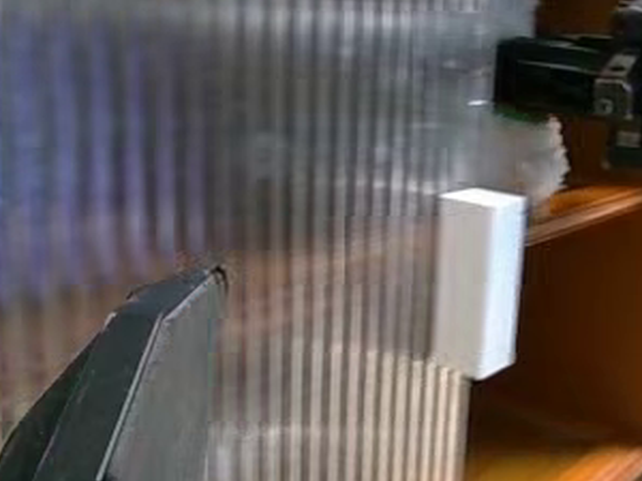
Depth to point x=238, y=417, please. 25.6 cm
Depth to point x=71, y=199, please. 20.6 cm
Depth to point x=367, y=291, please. 28.8 cm
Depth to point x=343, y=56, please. 26.3 cm
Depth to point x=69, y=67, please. 19.9 cm
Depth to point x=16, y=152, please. 19.4 cm
